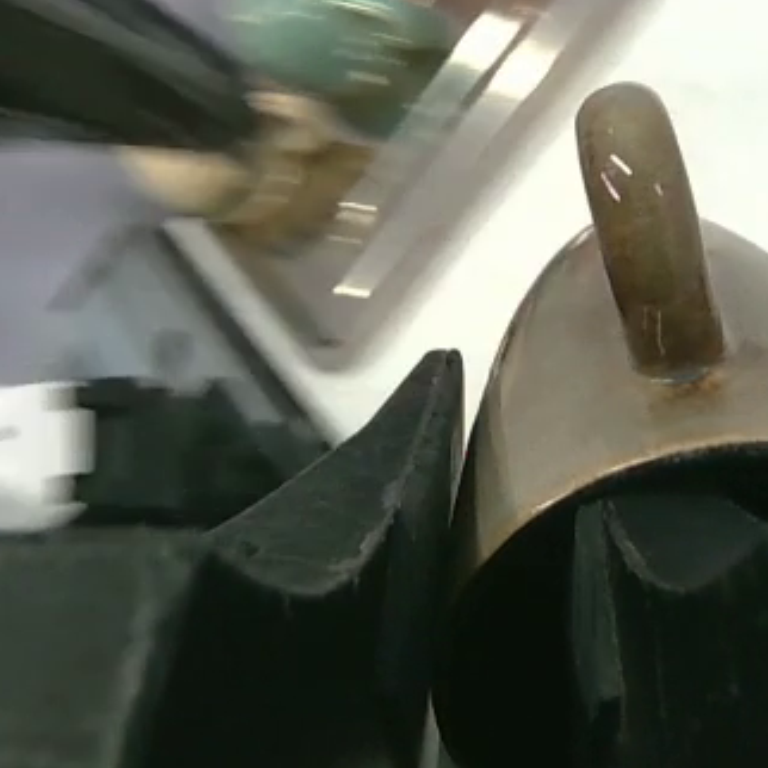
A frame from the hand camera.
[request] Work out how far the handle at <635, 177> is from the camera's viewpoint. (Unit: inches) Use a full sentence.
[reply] The z-distance from the camera to the handle at <635, 177> is 3.5 inches.
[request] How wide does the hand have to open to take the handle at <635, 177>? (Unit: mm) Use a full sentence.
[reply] Measured across, the handle at <635, 177> comes to 10 millimeters.
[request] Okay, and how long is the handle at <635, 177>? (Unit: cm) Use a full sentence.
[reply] Taking its longest dimension, the handle at <635, 177> measures about 3.1 centimeters.
